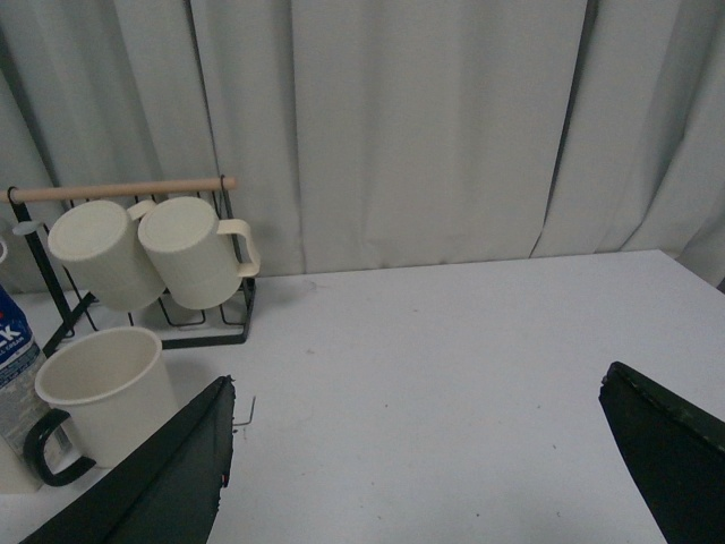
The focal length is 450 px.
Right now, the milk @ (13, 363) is 13 in from the gripper tips.
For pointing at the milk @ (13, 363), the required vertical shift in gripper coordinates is down.
